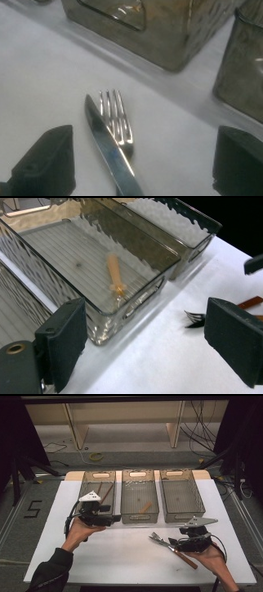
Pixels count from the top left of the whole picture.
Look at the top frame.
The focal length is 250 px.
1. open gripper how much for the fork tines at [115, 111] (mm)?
Best guess: 17 mm.
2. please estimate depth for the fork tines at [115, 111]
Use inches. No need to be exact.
Its depth is about 8 in.
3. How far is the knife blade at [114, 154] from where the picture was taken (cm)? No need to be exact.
Approximately 18 cm.
